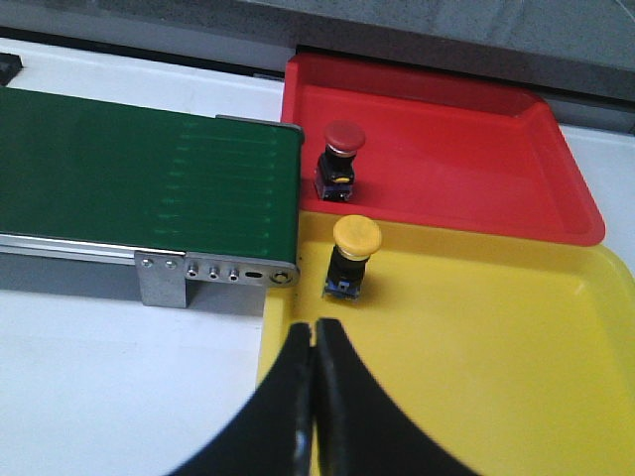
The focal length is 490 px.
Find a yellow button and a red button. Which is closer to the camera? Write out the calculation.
Yellow button: pixel (355, 232), depth: about 36.4 cm
Red button: pixel (342, 134), depth: about 43.5 cm
Depths: 36.4 < 43.5
Closer: yellow button
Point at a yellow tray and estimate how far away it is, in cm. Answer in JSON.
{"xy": [497, 337], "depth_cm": 41.3}
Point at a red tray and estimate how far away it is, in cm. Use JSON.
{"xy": [461, 154], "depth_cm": 56.6}
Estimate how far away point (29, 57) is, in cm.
55.4
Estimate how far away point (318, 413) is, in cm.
9.6
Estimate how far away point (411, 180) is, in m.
0.524
